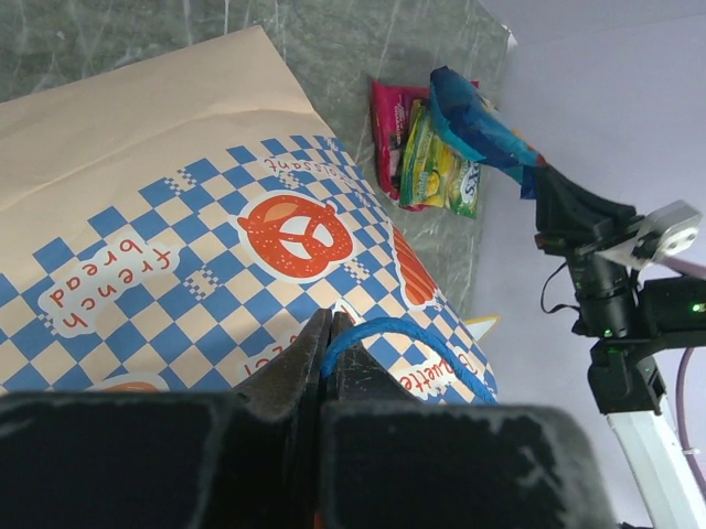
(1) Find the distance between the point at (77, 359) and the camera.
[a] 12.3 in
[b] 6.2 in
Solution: b
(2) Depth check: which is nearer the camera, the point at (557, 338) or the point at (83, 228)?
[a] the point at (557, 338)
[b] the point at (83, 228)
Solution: b
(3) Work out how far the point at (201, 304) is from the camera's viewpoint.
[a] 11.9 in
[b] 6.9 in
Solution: b
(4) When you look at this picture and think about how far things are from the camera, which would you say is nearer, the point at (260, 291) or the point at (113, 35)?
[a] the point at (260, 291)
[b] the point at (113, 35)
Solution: a
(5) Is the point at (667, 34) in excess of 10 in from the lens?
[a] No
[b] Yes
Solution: b
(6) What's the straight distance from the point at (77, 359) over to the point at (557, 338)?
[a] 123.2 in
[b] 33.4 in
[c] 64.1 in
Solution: b
